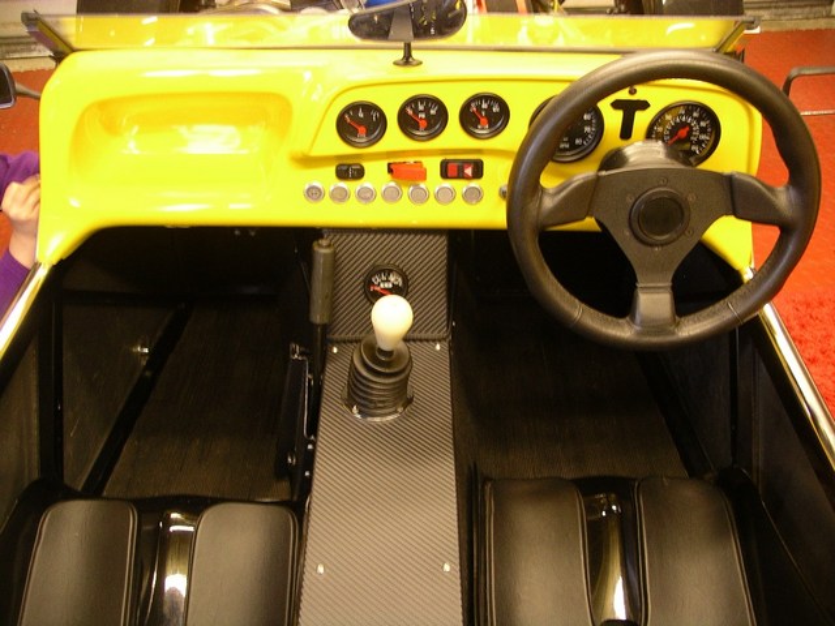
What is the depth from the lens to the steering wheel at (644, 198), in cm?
95.4
